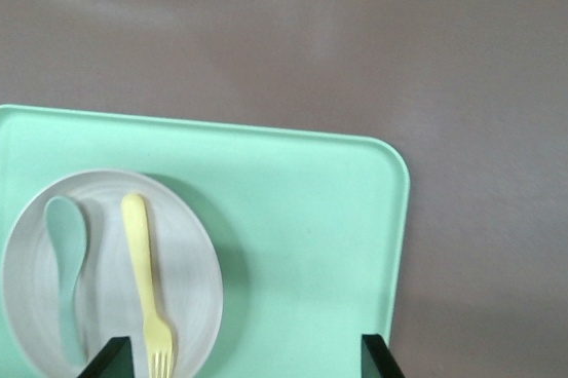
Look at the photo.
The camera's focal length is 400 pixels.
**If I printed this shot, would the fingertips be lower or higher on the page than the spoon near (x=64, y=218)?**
Lower

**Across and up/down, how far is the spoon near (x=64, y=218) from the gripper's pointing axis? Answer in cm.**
Left 16.5 cm, then up 2.3 cm

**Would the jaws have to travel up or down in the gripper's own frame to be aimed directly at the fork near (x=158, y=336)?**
Down

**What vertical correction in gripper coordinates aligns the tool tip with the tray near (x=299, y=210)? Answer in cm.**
Up 3.3 cm

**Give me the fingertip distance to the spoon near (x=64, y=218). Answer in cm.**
24.2 cm

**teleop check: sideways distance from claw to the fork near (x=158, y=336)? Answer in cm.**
Left 8.4 cm

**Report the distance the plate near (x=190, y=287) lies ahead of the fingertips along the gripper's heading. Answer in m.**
0.166 m

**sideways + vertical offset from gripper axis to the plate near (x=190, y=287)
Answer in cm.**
Left 5.7 cm, then down 3.3 cm

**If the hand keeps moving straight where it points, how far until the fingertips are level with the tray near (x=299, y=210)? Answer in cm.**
15.8 cm

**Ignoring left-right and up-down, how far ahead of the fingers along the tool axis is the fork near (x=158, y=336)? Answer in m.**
0.161 m

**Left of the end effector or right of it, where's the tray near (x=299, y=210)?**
Right

